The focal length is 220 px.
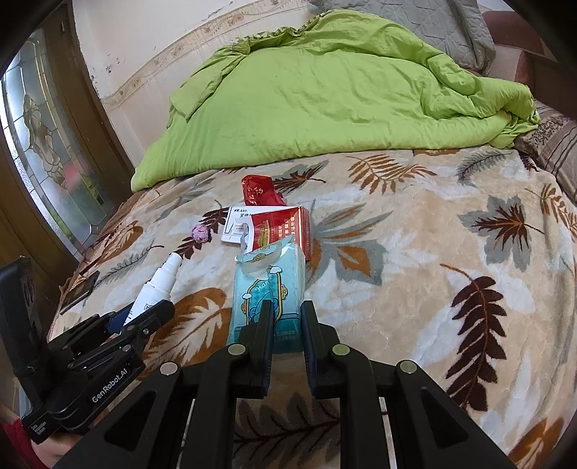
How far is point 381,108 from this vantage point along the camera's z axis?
1.342 ft

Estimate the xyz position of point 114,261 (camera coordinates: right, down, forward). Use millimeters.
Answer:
(-377, 27, 383)

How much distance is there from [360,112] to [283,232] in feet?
1.268

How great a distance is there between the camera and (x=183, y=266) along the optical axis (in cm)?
29.6

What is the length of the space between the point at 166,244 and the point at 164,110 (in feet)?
3.038

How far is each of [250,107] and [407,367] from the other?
596mm

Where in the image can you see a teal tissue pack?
(257, 288)

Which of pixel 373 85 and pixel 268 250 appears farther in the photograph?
pixel 373 85

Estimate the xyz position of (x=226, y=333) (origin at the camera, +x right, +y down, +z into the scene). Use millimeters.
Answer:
(-56, 82, 196)

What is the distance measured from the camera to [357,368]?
64 millimetres

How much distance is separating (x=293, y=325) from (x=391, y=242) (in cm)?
15.8

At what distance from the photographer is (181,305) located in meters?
0.238

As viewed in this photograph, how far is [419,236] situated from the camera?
20.7 cm

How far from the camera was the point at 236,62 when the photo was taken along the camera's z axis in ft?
1.579

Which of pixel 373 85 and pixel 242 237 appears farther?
pixel 373 85

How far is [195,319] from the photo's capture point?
21.7 cm

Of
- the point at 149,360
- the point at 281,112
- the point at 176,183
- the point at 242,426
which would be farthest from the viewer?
the point at 176,183

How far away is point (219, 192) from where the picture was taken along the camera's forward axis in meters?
0.417
